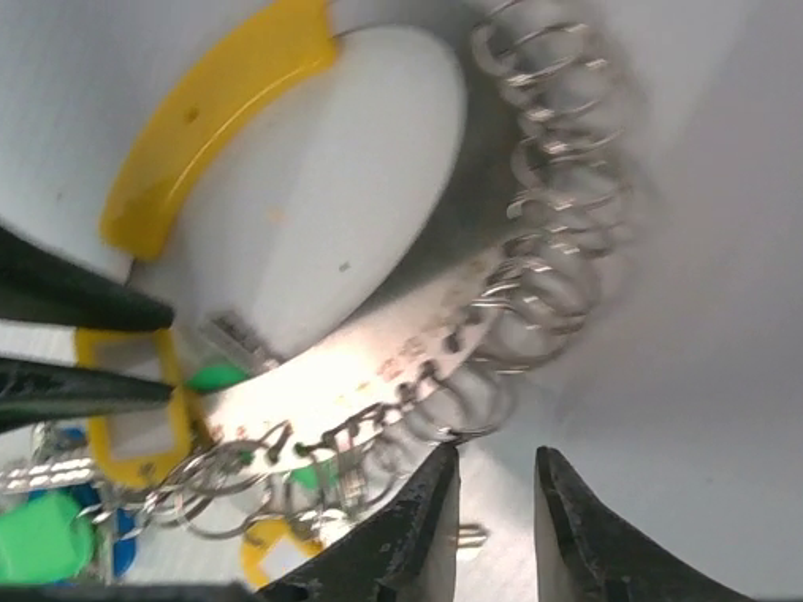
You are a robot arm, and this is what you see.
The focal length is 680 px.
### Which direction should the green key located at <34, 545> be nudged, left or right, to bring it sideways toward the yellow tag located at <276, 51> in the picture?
Right

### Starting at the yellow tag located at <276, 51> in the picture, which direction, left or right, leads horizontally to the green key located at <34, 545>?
Left

